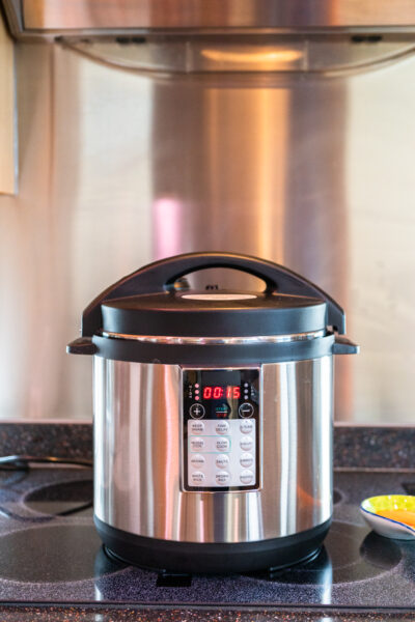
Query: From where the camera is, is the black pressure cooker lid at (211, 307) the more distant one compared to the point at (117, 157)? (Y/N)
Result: N
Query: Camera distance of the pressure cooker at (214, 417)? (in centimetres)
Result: That's 102.3 centimetres.
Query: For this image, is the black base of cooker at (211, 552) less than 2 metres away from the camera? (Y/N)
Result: Y
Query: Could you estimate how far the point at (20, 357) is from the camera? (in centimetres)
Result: Close to 145.3 centimetres.
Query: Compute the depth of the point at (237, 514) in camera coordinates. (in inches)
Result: I'd estimate 40.7 inches.
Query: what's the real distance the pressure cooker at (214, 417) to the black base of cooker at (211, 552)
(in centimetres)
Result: About 13.7 centimetres apart.
